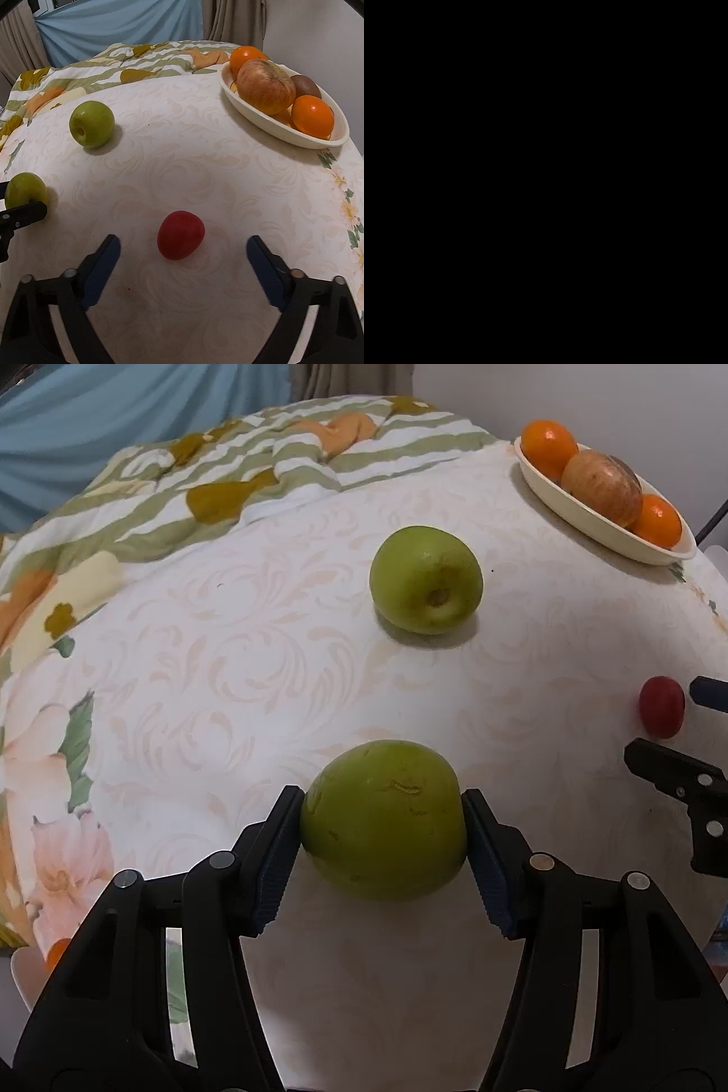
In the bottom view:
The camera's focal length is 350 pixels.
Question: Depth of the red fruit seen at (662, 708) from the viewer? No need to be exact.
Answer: 13 centimetres

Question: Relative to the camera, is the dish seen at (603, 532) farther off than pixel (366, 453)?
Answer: no

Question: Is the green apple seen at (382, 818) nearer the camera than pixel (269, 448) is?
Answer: yes

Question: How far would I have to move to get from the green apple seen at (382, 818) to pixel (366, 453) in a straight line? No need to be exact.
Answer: 79 centimetres

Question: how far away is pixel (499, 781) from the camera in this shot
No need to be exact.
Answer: 14 centimetres

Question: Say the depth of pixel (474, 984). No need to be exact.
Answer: 11 centimetres

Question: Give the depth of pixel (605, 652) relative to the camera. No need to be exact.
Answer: 16 centimetres

